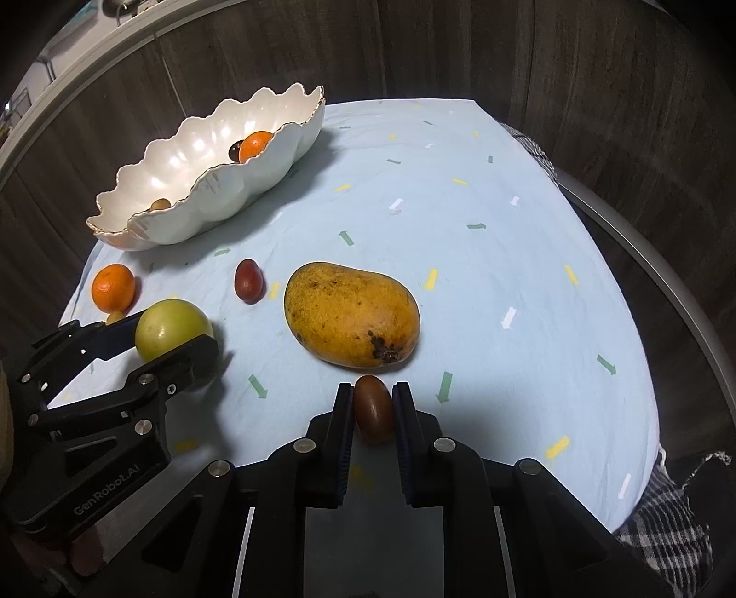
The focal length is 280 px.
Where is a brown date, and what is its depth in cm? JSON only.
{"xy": [374, 408], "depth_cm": 11.0}
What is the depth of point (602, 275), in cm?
14.4
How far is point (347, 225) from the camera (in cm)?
19.6
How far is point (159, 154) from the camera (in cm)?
26.0
